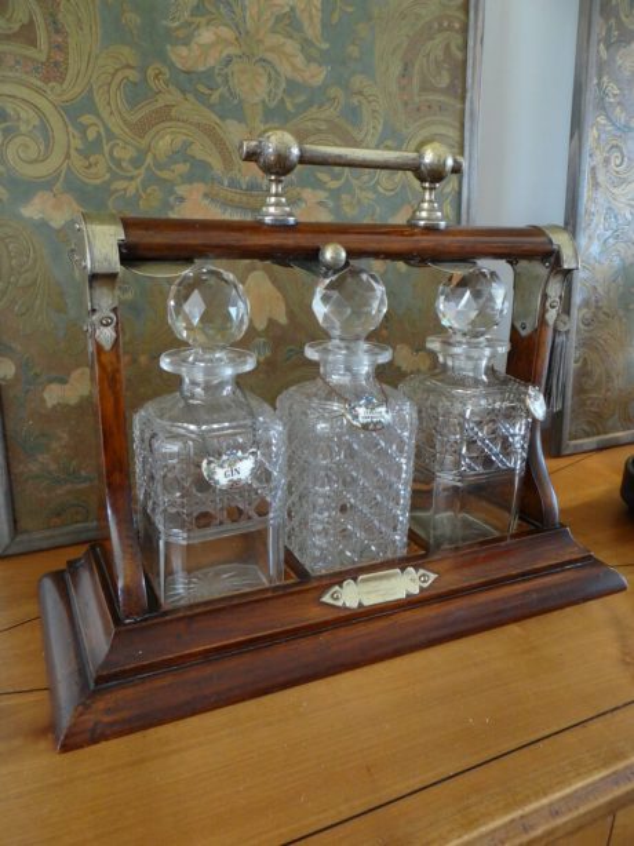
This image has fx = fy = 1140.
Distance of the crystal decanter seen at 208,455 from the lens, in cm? around 74.4 centimeters
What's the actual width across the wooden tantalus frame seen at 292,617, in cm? around 45.1 centimeters
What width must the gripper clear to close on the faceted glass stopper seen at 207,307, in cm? around 5.4 centimeters
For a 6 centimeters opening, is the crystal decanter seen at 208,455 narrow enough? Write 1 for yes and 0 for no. 0
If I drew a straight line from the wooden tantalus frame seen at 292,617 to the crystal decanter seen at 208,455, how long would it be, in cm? around 11.9 centimeters
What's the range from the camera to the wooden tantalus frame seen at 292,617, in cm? around 74.1 centimeters
